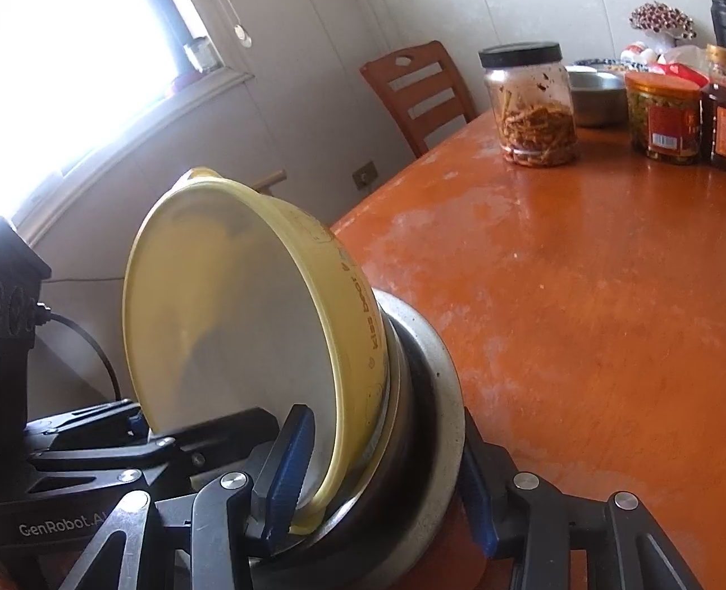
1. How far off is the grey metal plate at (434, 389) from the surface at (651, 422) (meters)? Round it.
Best guess: 0.12 m.
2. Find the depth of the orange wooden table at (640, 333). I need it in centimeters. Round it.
Roughly 15 cm from the viewpoint.
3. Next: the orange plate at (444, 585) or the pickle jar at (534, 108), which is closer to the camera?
The closer one is the orange plate.
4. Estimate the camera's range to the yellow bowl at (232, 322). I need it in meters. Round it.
Close to 0.14 m.
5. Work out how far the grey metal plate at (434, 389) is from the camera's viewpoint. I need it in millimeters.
Estimated at 105 mm.
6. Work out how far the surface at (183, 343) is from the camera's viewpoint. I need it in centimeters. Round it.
About 14 cm.
